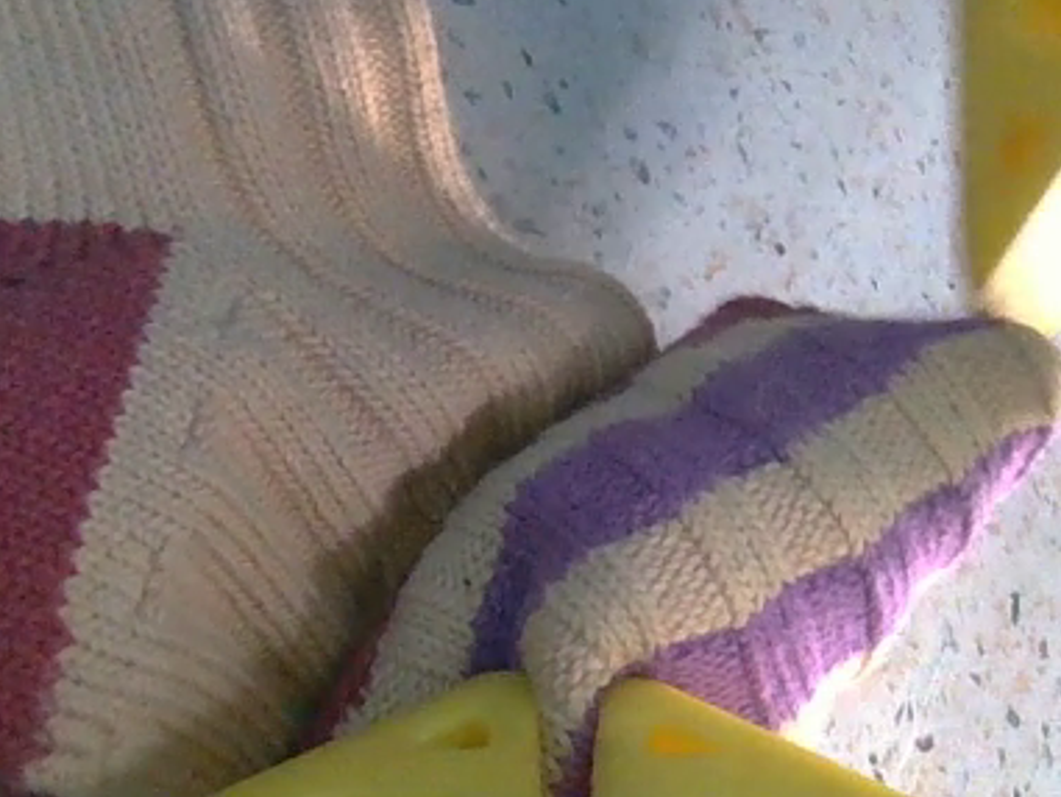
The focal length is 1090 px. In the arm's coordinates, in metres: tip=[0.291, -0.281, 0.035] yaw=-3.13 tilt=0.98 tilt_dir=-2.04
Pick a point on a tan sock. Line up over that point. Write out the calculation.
Tan sock: at (215, 179)
Where the gripper would land: (426, 742)
Offset right in the image: about -0.030 m
Offset up in the image: about 0.054 m
Image right, in the arm's axes = (cos(yaw), sin(yaw)) = (cos(-3.13), sin(-3.13)) = (-1.000, -0.012)
Image up, in the arm's axes = (-sin(yaw), cos(yaw)) = (0.012, -1.000)
Move = offset right * image right + offset up * image up = -0.030 * (-1.000, -0.012) + 0.054 * (0.012, -1.000) = (0.031, -0.054) m
Target = tip + move = (0.291, -0.281) + (0.031, -0.054) = (0.322, -0.335) m
Length of the move = sqrt(0.031^2 + (-0.054)^2) = 0.062 m
Lined up before moving (within 0.02 m)? 0.062 >= 0.02, so no
